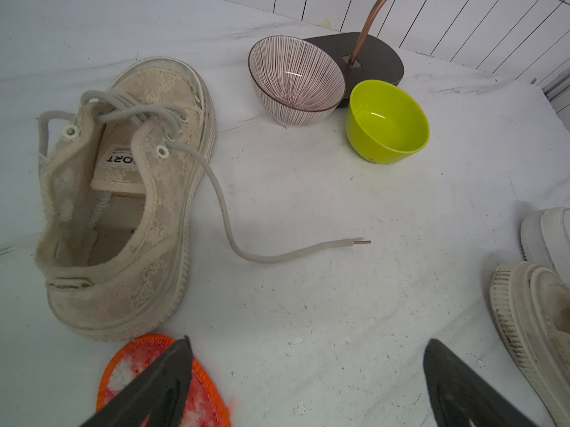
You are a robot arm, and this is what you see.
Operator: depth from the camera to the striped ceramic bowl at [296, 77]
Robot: 0.315 meters
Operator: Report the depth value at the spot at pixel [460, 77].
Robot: 0.473 meters
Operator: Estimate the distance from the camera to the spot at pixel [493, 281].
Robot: 0.269 meters
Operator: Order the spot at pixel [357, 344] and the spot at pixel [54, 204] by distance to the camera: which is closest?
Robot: The spot at pixel [54, 204]
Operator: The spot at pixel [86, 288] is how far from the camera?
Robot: 0.144 meters
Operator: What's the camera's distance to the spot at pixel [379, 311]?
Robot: 0.240 meters
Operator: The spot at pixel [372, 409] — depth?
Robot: 0.204 meters
